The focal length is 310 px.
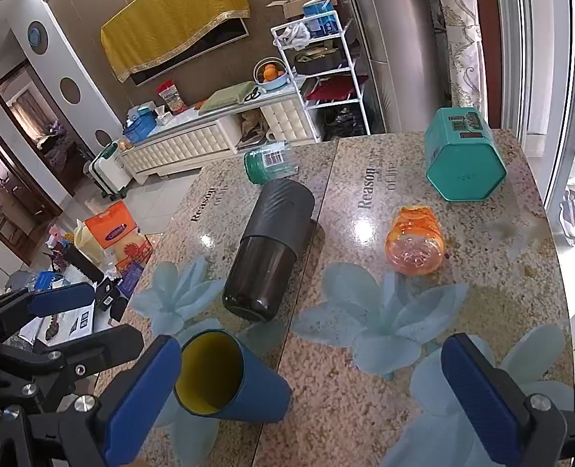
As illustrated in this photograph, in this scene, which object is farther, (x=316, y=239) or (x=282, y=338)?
(x=316, y=239)

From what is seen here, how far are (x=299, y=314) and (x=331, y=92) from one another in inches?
58.18

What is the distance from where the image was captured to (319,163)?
0.54 metres

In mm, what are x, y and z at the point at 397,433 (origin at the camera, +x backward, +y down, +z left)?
(-236, 189, -101)

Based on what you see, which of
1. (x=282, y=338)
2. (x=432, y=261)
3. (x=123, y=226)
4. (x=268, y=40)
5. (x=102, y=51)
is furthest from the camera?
(x=102, y=51)

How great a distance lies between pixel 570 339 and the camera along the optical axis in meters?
0.21

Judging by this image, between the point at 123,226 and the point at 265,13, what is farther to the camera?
the point at 265,13

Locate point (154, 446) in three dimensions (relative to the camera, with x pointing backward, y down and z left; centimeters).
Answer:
(-31.0, 27.4, 18.3)

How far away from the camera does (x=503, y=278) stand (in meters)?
0.29

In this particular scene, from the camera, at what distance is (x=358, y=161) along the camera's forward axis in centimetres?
50.4

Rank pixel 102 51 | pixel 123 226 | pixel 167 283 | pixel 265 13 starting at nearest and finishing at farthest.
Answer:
pixel 167 283, pixel 123 226, pixel 265 13, pixel 102 51

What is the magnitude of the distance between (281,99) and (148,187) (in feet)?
5.03

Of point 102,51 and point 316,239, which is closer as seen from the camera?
point 316,239

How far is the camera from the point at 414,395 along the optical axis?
0.25m

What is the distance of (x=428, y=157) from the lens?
36.0 centimetres

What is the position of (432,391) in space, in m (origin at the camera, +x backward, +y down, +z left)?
(-0.248, 0.152, -0.138)

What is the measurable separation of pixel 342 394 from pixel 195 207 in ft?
1.49

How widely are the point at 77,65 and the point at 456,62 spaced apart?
288.3 cm

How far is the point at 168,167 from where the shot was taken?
238.8 cm

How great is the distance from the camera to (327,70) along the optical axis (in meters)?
1.35

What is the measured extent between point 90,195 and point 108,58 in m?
1.85

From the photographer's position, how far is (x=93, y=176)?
8.260 feet

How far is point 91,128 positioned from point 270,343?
329.4 cm
